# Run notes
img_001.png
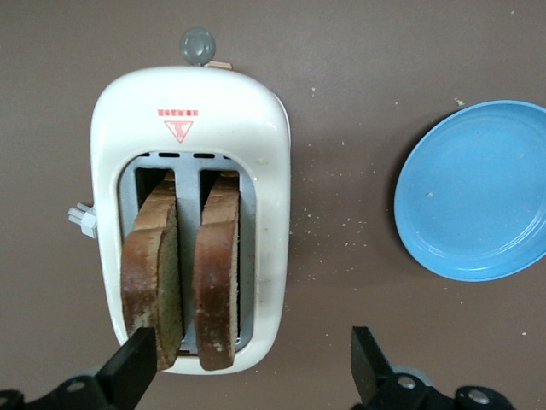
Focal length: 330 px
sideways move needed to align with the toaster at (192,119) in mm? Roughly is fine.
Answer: Left: 39 mm
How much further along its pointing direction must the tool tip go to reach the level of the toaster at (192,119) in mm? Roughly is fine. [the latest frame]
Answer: 40 mm
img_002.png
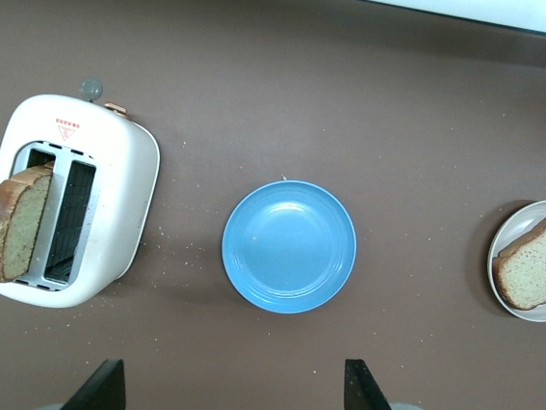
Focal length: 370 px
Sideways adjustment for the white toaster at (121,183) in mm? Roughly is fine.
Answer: Left: 134 mm
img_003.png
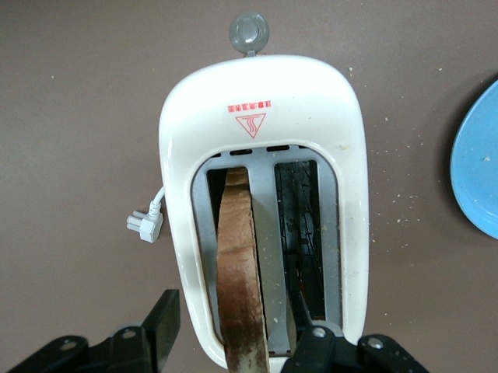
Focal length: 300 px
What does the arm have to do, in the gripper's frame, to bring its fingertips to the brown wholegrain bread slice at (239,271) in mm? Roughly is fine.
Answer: Right: 5 mm, up: 28 mm, back: 27 mm
